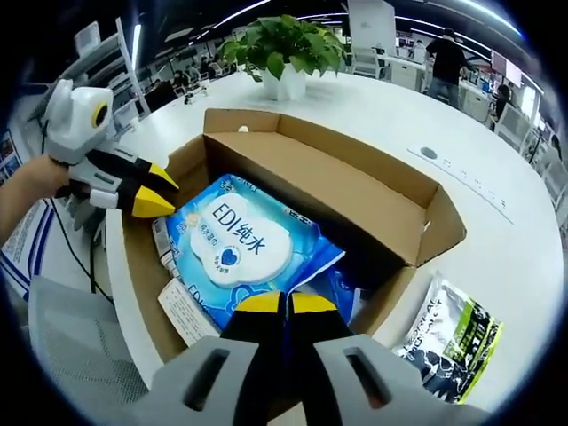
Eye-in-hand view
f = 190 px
is the spot at pixel x=287, y=173 more distant from the lens than the flat white carton @ x=182, y=310
Write 1 for yes and 0 for no. -> 1
Quick one: depth of the potted plant @ x=284, y=52? -> Roughly 369mm.
Which is farther out, the spot at pixel x=304, y=83 or the spot at pixel x=229, y=224? -> The spot at pixel x=304, y=83.
How far from the soft blue wipes pack @ x=236, y=245 is the spot at pixel x=287, y=94? -> Roughly 534mm.
For this image, is the camera closer to the spot at pixel x=287, y=94 or not, when compared with the soft blue wipes pack @ x=236, y=245? Write 1 for yes and 0 for no. -> 0
